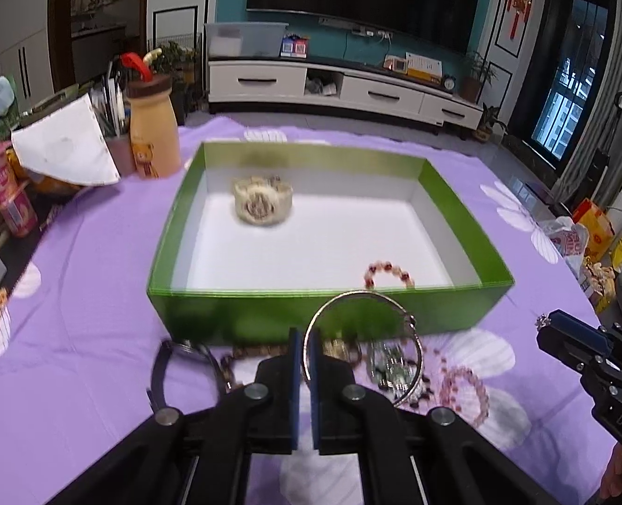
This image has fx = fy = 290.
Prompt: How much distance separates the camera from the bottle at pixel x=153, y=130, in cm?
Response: 30.7 centimetres

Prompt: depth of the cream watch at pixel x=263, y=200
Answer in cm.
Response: 28.9 centimetres

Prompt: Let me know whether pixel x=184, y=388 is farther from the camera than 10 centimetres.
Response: Yes

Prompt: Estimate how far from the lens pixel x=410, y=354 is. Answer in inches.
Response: 8.9 inches

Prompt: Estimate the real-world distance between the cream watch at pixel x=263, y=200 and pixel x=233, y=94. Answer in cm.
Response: 164.5 centimetres

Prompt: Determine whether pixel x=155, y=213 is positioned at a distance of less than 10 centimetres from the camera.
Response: No

